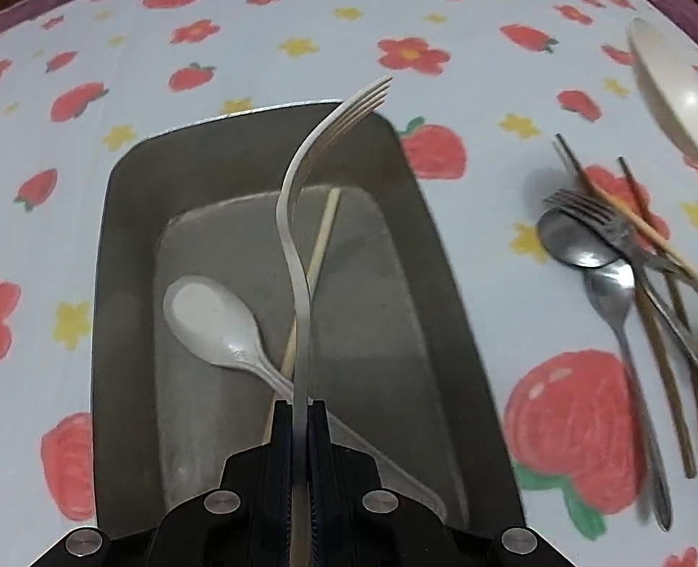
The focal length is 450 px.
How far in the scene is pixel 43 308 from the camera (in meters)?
0.194

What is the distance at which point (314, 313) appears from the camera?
0.192 metres

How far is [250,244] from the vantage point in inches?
8.24

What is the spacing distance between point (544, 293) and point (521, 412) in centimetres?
6.0

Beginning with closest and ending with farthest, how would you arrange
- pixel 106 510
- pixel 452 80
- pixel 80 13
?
pixel 106 510 → pixel 452 80 → pixel 80 13

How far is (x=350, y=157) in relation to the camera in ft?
0.684

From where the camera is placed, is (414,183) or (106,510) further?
(414,183)

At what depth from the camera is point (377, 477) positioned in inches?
3.57

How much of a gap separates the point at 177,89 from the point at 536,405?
11.75 inches

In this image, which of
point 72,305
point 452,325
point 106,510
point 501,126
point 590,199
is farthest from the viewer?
point 501,126

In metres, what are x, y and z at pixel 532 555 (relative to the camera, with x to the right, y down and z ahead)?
(0.034, 0.047, 0.063)

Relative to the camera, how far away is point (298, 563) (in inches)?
5.32

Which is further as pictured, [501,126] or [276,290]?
[501,126]

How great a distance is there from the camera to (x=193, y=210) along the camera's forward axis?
0.711 ft

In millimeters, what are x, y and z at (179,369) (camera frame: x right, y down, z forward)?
(-72, 37, 178)

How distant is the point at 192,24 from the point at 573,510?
1.452 feet

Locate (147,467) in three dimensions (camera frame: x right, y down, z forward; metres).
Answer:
(-0.074, 0.069, 0.144)

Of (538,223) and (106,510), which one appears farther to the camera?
(538,223)

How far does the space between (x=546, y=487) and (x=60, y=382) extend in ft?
0.731

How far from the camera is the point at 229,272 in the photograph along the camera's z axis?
0.202 metres

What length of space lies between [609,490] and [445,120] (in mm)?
224

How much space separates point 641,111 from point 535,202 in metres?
0.177

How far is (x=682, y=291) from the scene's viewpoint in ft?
0.671
